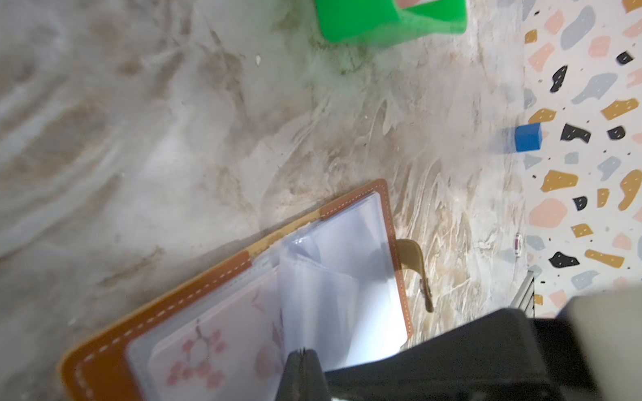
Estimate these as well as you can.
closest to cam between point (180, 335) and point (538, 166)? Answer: point (180, 335)
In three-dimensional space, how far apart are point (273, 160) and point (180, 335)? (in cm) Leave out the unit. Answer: 7.0
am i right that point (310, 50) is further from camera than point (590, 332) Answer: Yes.
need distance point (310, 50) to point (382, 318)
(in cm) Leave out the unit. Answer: 14.9
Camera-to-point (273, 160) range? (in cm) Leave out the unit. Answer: 11.7
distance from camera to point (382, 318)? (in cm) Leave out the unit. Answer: 17.3
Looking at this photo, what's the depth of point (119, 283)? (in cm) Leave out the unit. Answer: 7.5
